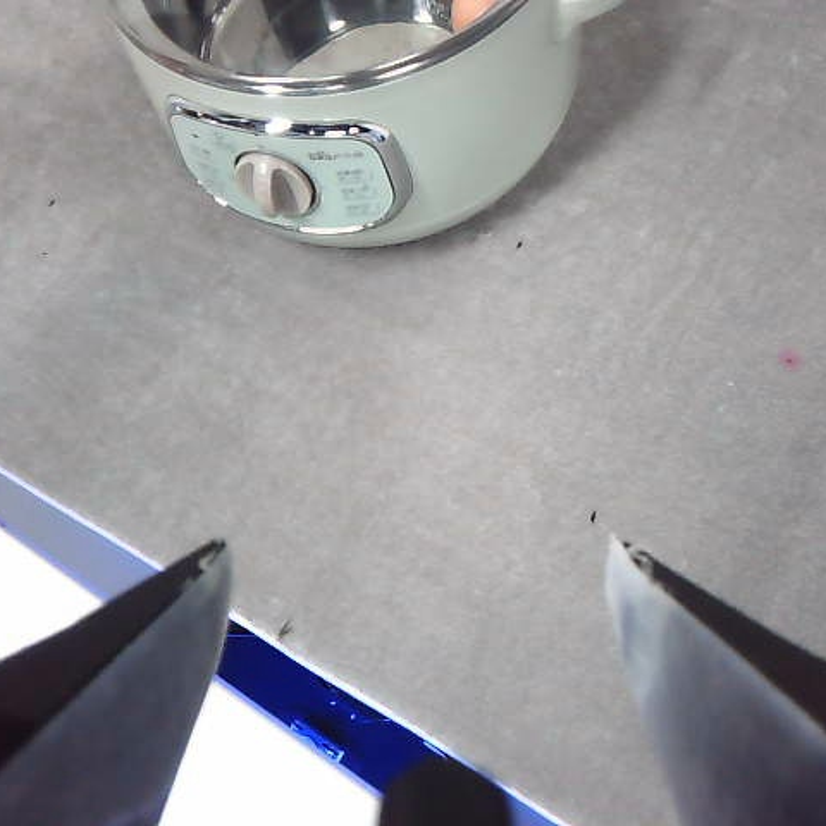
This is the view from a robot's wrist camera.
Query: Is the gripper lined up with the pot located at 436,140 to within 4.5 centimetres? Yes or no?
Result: no
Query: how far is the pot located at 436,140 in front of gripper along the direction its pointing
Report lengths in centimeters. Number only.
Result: 27.4
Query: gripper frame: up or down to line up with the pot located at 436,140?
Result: up
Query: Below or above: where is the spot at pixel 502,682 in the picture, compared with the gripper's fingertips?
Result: below
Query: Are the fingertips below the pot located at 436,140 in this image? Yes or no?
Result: yes
